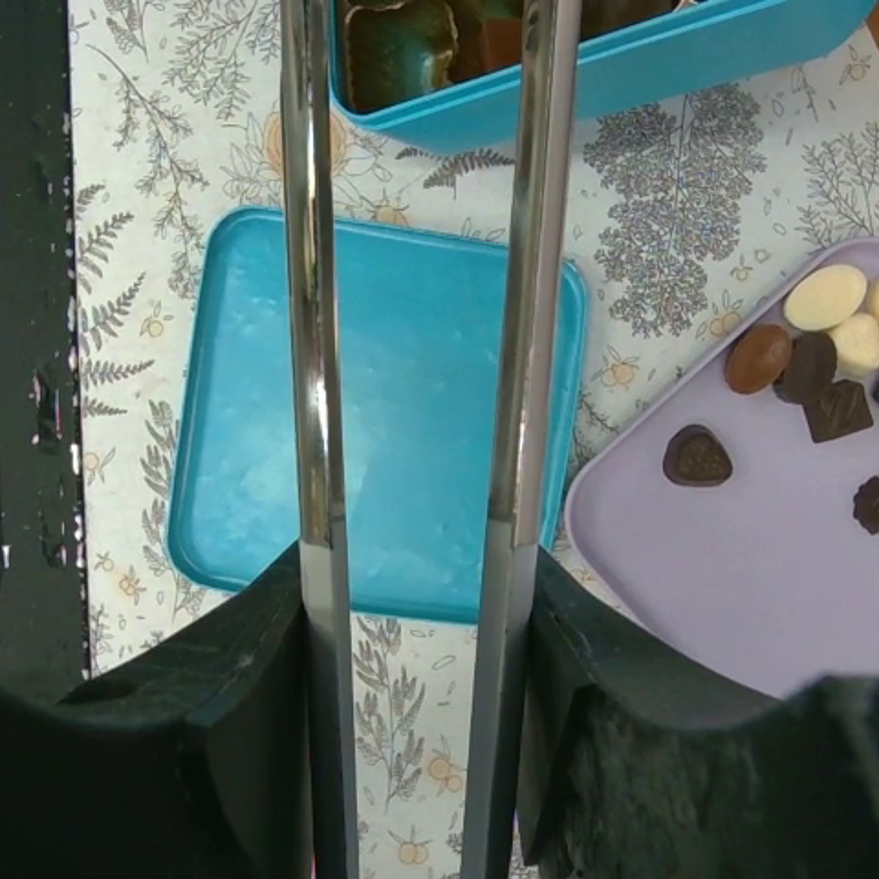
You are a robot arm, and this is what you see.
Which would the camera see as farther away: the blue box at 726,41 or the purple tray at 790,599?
The purple tray

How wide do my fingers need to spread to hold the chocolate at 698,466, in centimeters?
~2.9 centimeters

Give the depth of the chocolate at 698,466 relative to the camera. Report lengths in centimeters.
~37.8 centimeters

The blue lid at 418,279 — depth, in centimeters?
~38.7 centimeters

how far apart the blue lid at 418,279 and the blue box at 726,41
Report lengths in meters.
~0.171 meters

